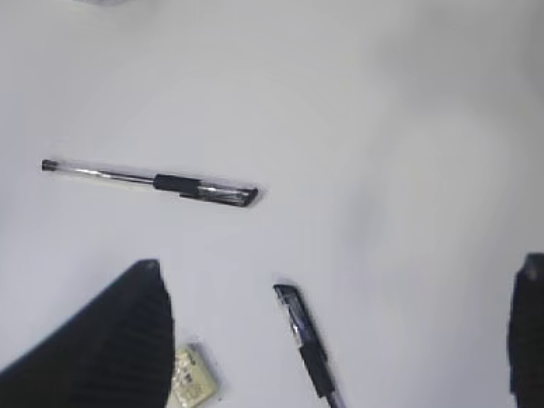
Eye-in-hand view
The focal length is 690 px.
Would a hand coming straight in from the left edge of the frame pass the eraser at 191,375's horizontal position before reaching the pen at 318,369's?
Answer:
yes
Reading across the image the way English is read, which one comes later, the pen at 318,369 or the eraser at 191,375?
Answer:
the pen
